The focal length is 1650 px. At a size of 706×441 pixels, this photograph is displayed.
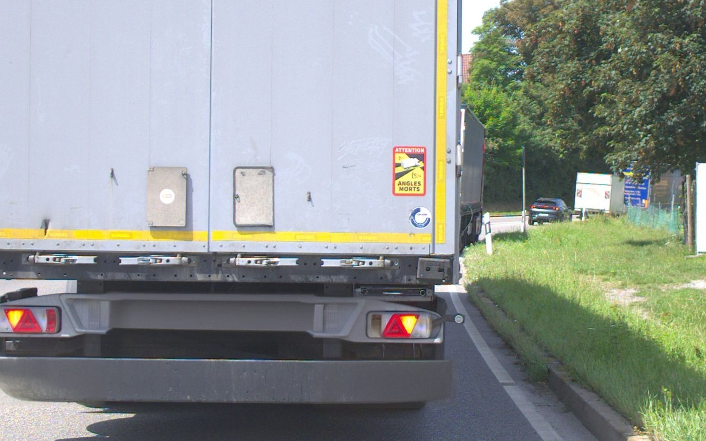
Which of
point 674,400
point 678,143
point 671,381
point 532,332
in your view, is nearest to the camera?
point 674,400

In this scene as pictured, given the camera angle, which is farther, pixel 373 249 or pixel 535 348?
pixel 535 348

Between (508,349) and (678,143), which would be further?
(678,143)

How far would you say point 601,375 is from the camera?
11.4 metres

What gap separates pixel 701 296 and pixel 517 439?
564 inches

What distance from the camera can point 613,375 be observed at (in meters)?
11.2

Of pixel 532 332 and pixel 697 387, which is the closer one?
pixel 697 387

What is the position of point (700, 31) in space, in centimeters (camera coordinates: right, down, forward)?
(764, -414, 3637)

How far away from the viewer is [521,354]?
15381 mm

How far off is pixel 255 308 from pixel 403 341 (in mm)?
4297

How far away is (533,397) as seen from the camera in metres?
12.2

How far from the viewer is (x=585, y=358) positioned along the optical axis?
41.3 ft

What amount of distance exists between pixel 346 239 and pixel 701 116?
91.8 ft

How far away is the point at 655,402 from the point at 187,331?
9.99 feet

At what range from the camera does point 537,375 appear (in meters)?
13.4

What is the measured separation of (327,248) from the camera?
8.32 meters

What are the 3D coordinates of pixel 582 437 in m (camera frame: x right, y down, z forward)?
(1.43, 1.34, 10.27)

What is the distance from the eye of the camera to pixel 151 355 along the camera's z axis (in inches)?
364

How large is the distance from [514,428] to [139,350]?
271 cm

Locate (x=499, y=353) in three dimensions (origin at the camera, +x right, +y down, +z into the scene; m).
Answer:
(1.38, 1.25, 15.50)

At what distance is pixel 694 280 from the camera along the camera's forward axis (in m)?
27.8

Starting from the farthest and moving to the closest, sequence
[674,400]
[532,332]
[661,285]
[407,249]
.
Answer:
1. [661,285]
2. [532,332]
3. [674,400]
4. [407,249]

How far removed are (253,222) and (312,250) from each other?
433mm
